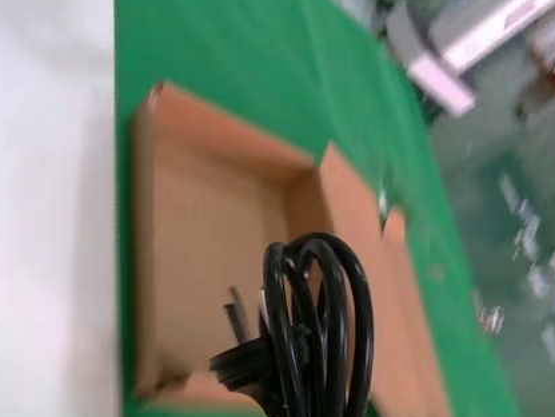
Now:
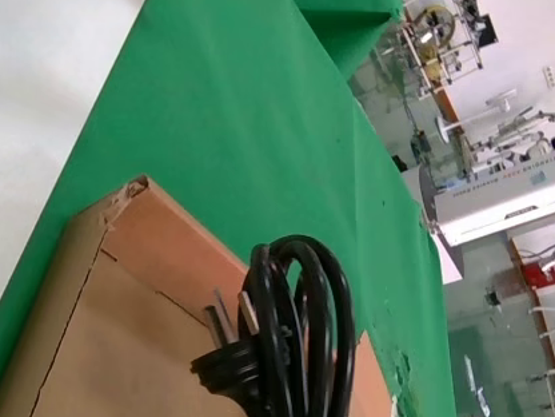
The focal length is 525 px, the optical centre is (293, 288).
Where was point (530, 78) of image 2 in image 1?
out of view
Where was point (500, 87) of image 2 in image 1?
out of view
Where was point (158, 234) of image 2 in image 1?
[176, 111]
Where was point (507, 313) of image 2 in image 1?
[542, 126]
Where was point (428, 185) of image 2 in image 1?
[421, 14]
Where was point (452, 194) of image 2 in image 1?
[448, 16]
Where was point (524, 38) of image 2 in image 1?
out of view
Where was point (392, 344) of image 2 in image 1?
[372, 157]
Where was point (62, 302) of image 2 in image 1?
[143, 153]
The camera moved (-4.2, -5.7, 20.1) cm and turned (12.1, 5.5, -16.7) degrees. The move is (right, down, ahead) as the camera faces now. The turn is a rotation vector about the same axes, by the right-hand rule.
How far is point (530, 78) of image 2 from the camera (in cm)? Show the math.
Same point in image 1: out of view, so can't triangulate
Depth by eye ≈ 438.7 cm
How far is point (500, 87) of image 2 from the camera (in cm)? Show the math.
Same point in image 1: out of view, so can't triangulate
Depth by eye ≈ 447.3 cm
